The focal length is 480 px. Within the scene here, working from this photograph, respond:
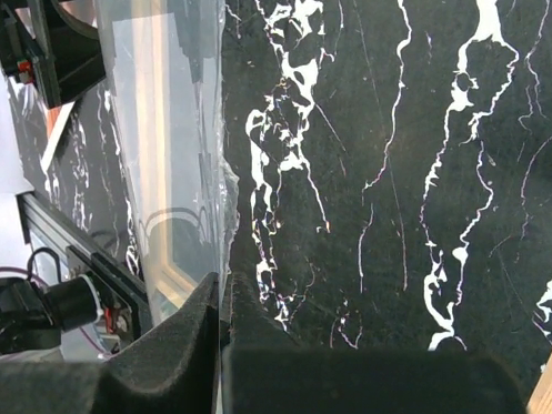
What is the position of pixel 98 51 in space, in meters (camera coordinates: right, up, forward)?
(-0.133, 0.116, 0.357)

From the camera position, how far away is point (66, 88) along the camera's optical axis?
0.35 meters

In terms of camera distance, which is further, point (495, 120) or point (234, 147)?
point (234, 147)

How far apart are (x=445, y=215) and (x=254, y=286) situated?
0.17 meters

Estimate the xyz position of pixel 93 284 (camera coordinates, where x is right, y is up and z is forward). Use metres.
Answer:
(-0.233, -0.100, 0.599)

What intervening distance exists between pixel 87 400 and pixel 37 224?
82.9 cm

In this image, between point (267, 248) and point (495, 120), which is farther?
point (267, 248)

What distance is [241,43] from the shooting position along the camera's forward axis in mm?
299

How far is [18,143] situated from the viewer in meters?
0.73

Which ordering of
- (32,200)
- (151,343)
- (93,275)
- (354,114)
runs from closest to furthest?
(151,343), (354,114), (93,275), (32,200)

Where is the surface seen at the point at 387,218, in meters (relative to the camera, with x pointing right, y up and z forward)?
(0.056, -0.006, 0.250)

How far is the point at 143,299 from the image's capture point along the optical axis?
512mm

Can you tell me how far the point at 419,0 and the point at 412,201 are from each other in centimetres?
8.9

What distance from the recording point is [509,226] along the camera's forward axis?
0.20 m

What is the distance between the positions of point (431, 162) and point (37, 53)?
263 millimetres

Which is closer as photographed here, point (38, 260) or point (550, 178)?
point (550, 178)

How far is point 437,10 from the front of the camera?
0.678 feet

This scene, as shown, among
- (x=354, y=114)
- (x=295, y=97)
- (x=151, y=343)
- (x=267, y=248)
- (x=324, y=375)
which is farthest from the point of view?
(x=267, y=248)

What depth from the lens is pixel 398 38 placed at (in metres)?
0.22

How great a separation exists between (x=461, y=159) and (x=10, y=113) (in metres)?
0.74

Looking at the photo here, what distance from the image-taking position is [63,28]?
0.32 meters

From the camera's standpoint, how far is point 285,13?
10.53 inches

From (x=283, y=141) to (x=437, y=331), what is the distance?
0.14 meters
